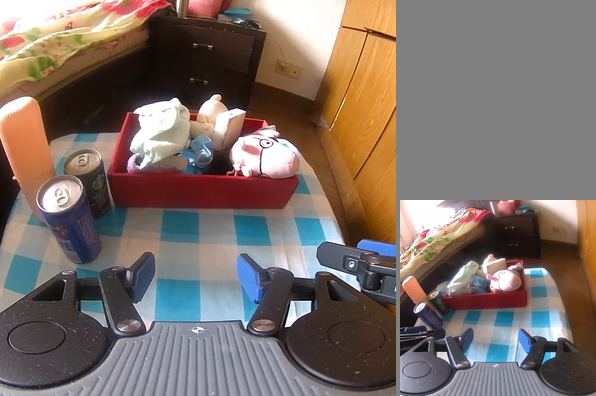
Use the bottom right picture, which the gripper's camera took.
distance from the flowered bedspread near [434, 243] to pixel [445, 225] is roughly 0.752 meters
The flowered bedspread near [434, 243] has a depth from the camera of 0.646 meters.
The depth of pixel [418, 297] is 0.336 meters.
Measured from the camera, pixel [429, 221] is 1.497 meters away.
